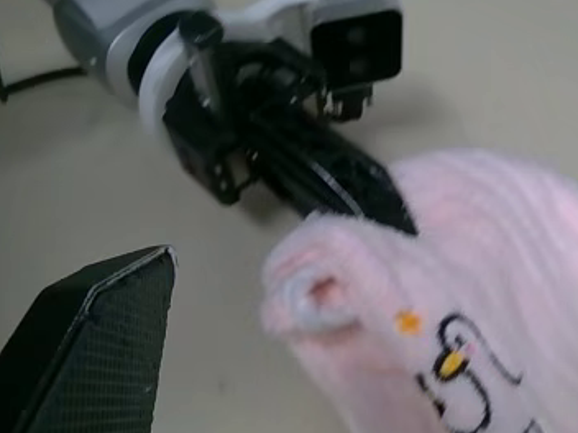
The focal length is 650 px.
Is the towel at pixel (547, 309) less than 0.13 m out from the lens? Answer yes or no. no
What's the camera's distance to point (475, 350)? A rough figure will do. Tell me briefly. I'd say 0.17 m.
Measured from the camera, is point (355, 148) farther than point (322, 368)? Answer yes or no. yes
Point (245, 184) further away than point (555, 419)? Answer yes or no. yes
